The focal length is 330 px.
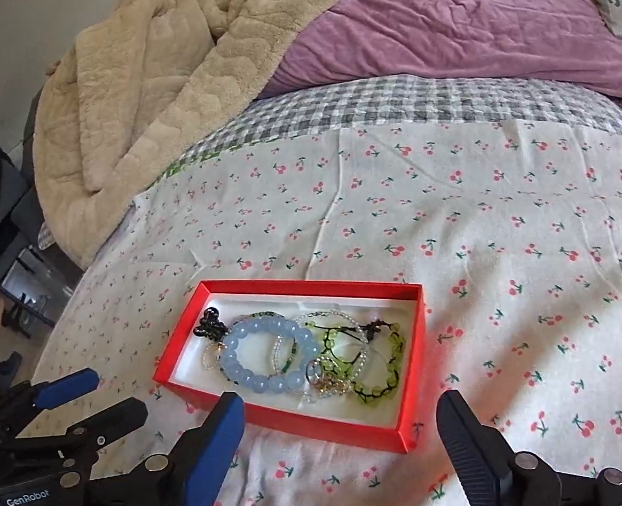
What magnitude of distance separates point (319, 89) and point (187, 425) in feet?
1.72

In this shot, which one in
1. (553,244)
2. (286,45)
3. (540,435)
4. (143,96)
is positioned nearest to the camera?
(540,435)

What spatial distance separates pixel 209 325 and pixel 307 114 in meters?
0.34

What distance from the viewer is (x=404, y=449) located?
161 millimetres

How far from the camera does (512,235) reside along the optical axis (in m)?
0.24

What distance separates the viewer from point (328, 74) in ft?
1.83

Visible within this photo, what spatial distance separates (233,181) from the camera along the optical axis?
1.451 ft

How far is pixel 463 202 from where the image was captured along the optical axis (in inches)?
11.12

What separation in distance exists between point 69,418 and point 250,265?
0.31 meters

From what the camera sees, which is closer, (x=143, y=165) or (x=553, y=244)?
(x=553, y=244)

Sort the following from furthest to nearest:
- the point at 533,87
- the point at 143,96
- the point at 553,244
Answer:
1. the point at 143,96
2. the point at 533,87
3. the point at 553,244

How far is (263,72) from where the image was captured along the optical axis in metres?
0.56

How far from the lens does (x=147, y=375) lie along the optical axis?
0.27m

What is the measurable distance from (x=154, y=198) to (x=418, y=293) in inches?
20.02

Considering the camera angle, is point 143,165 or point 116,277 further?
point 143,165

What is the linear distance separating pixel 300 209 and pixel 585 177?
0.32 m

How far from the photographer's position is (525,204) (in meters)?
0.25

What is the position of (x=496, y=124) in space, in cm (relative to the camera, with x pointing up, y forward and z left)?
(15.8, 31.6, -20.6)

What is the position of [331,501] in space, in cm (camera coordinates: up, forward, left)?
(-15.4, 16.3, -1.0)

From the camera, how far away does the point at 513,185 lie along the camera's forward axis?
0.953 feet

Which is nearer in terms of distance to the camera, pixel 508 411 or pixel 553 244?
pixel 508 411

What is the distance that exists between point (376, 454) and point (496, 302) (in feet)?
0.46

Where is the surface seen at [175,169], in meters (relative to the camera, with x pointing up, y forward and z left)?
(0.152, 0.529, 0.235)
